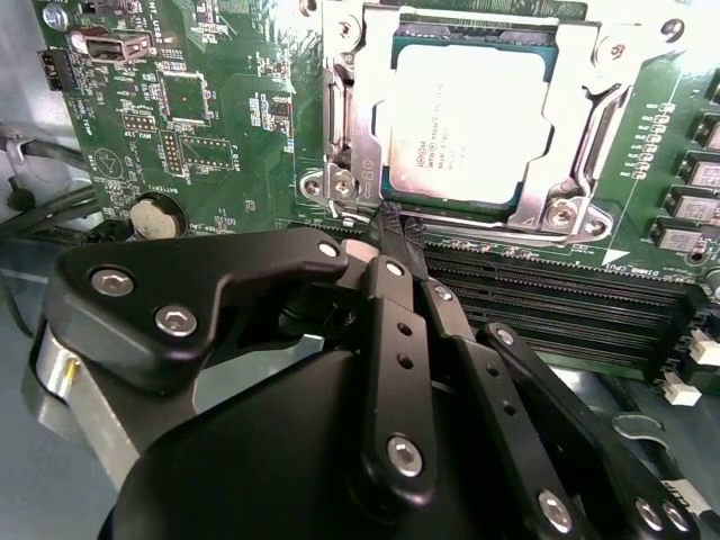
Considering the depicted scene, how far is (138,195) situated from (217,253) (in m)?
0.11

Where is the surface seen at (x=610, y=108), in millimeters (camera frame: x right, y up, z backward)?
(67, 42, -118)

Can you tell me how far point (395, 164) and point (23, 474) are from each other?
0.15m

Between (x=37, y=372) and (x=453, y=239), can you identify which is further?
(x=453, y=239)

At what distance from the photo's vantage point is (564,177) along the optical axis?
129 mm

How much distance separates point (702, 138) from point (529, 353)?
0.242ft

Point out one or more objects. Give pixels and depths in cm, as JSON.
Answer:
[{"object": "thin metal lever", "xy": [338, 114], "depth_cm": 13.5}, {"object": "cpu cover", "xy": [587, 95], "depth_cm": 11.7}]

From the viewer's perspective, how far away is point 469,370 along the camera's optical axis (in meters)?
0.09

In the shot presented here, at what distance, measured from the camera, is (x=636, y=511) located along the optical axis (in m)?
0.08

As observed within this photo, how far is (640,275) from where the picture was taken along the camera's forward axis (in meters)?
0.15

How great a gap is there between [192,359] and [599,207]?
126mm

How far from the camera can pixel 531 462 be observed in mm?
72

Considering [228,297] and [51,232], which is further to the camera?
[51,232]

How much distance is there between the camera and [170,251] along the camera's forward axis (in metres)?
0.08

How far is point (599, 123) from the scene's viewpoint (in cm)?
12.0

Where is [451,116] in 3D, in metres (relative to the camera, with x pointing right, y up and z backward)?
(0.026, 0.043, -0.125)

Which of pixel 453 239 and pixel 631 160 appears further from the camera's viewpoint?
pixel 453 239

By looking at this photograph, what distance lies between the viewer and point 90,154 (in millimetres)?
174
